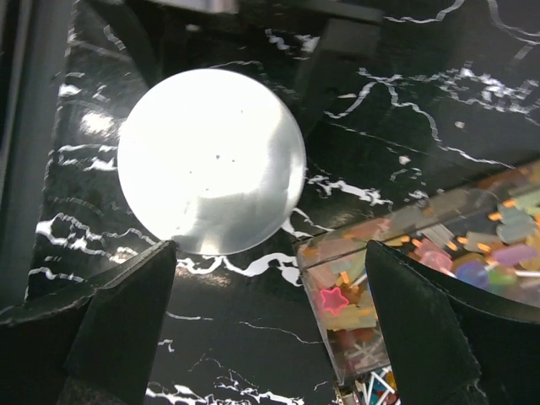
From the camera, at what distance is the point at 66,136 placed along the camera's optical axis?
0.791 ft

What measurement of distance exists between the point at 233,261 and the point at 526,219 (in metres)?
0.230

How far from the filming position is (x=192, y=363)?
277 millimetres

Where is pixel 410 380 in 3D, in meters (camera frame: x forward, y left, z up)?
(0.102, -0.043, -0.054)

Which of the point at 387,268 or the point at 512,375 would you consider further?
the point at 387,268

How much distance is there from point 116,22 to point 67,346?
13.7 cm

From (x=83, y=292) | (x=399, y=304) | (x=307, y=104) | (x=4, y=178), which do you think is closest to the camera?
(x=83, y=292)

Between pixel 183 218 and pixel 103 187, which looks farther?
pixel 103 187

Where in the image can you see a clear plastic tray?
[346,297]

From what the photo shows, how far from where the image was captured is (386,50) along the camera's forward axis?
0.777 ft

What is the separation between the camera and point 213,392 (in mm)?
282

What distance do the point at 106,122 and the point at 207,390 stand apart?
9.15 inches

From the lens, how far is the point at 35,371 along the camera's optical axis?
0.063 m

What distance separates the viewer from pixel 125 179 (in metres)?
0.148

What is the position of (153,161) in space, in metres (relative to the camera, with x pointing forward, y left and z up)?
(0.147, 0.053, 0.020)

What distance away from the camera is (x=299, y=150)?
0.148m

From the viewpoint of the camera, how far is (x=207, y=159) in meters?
0.147

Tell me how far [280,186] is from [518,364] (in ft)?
0.351
